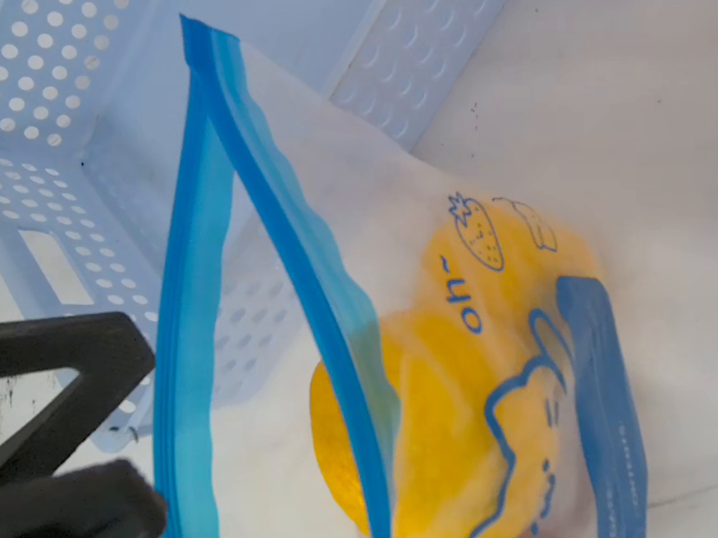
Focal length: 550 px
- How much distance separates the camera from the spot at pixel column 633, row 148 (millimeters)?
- Estimated at 213 mm.
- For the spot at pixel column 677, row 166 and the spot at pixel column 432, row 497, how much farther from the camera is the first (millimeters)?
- Around 93 mm deeper.
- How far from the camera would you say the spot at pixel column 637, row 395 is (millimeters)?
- Roughly 204 mm from the viewpoint.
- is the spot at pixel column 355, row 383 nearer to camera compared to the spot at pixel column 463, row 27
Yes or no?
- Yes
